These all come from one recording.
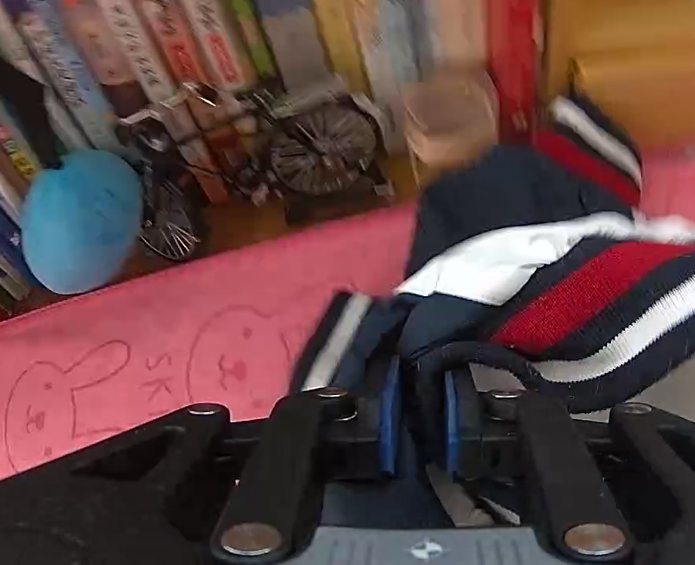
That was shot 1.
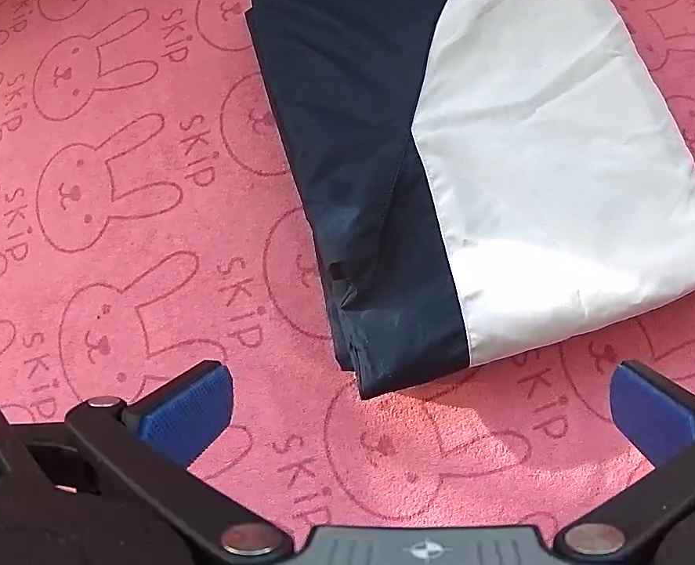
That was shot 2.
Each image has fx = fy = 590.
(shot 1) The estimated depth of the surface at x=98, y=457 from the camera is 82 mm.
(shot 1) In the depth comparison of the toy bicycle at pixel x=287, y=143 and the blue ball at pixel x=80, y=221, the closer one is the blue ball.
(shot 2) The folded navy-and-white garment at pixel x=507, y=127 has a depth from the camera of 292 mm.
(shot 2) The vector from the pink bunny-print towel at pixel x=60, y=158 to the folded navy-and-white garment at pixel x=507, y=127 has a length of 289 mm.
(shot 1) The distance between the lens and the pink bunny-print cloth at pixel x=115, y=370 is 310 mm.
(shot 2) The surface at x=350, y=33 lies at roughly 306 mm from the camera.
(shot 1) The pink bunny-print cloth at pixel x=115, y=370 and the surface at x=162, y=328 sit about 37 mm from each other.
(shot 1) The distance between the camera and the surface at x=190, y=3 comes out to 234 mm.
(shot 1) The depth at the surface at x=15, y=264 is 307 mm.
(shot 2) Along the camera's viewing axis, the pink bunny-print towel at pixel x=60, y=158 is 357 mm out.
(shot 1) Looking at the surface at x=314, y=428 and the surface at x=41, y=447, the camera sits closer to the surface at x=314, y=428.
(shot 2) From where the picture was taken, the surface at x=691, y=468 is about 70 mm away.
